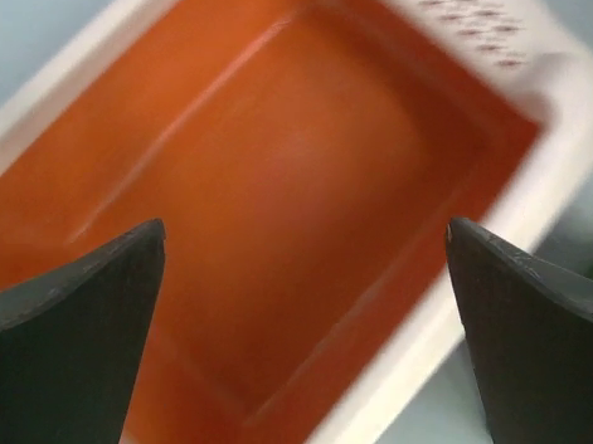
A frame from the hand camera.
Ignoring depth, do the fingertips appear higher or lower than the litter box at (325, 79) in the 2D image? In the 2D image, the fingertips appear lower than the litter box at (325, 79).
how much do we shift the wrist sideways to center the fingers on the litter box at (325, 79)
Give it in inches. 0.4 in right to line up with the litter box at (325, 79).
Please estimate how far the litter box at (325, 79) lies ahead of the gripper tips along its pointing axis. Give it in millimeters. 239 mm along the approach axis.
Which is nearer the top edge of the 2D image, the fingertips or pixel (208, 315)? The fingertips are nearer the top of the 2D image than pixel (208, 315).
